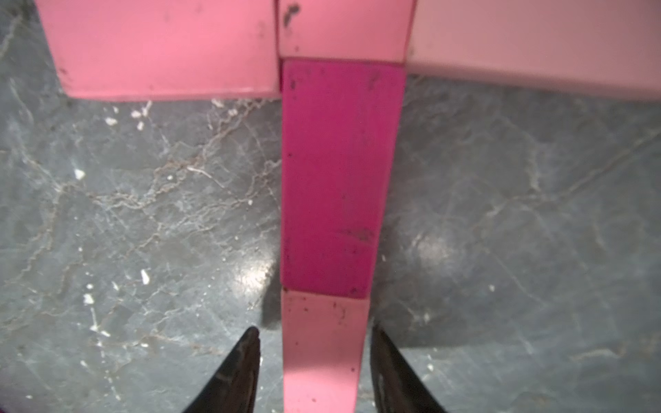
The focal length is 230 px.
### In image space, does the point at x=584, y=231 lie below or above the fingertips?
above

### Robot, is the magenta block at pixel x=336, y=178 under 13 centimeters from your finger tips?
yes

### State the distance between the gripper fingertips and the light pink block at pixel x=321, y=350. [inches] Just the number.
0.6

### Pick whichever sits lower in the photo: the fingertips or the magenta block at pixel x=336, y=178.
the fingertips

